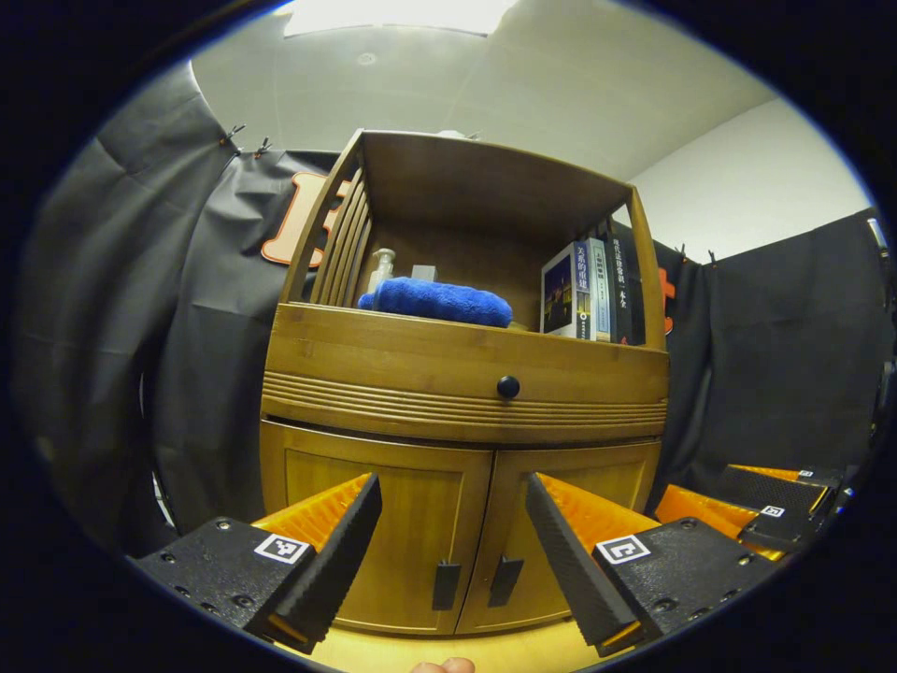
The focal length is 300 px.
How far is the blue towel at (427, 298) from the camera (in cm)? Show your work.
True size ≈ 17.3 cm
Edge pixels: (373, 291), (511, 311)
Size in the image = sqrt((511 - 373)^2 + (311 - 291)^2) = 139 px
Depth = focal length * true size / size in the image = 300 * 17.3 / 139 = 37.3 cm
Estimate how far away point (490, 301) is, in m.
0.364
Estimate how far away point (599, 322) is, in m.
0.477
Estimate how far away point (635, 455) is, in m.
0.326
